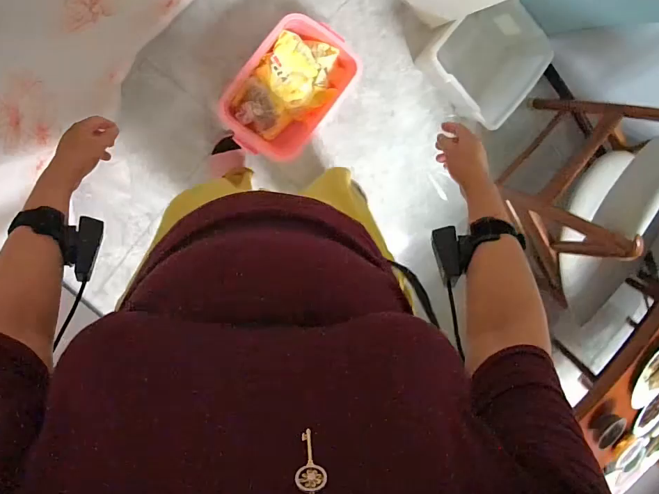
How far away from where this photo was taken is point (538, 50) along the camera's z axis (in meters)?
1.129

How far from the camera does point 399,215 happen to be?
4.567 ft

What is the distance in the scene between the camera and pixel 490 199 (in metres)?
0.547

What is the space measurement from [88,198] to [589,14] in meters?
1.610

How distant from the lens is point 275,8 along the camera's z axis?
1.129 meters

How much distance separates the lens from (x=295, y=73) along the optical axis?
108.7cm

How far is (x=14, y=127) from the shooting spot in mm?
578

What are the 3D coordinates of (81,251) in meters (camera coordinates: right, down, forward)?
(-0.273, 0.008, 0.416)

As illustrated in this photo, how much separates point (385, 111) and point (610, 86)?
2.571 feet

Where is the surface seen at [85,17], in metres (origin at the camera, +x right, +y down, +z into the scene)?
(-0.385, -0.380, 0.541)

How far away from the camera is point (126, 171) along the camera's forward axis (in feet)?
3.895

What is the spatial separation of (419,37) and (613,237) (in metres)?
0.835

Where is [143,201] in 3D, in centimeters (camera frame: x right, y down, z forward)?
(-58.6, -14.1, 125.7)

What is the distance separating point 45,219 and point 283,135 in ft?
2.920

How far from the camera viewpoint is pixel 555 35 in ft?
3.444

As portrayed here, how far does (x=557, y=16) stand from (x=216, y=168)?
115.3cm

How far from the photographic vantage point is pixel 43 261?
0.350m
